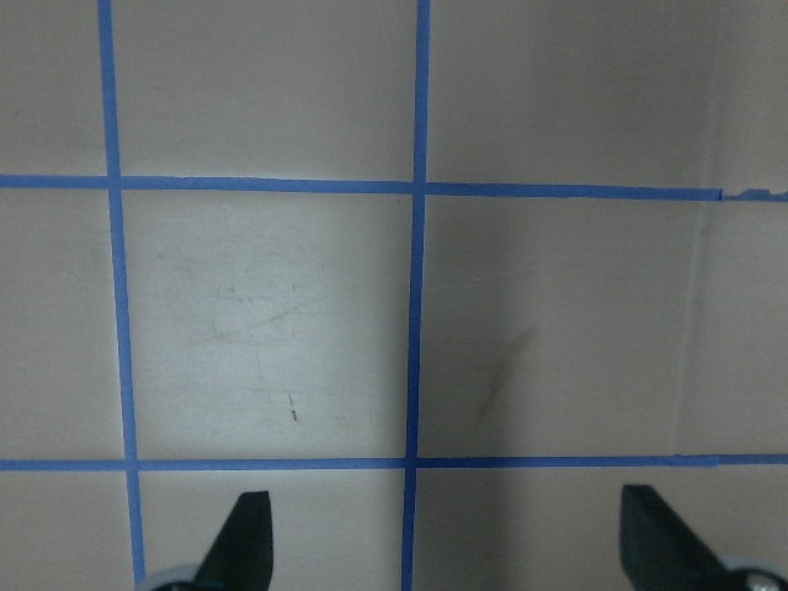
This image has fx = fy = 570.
Give the distance from the end effector fingertips to the blue tape grid at (x=113, y=184). Tell me briefly. Answer: Measured at the fingertips, my distance to the blue tape grid at (x=113, y=184) is 15.9in.
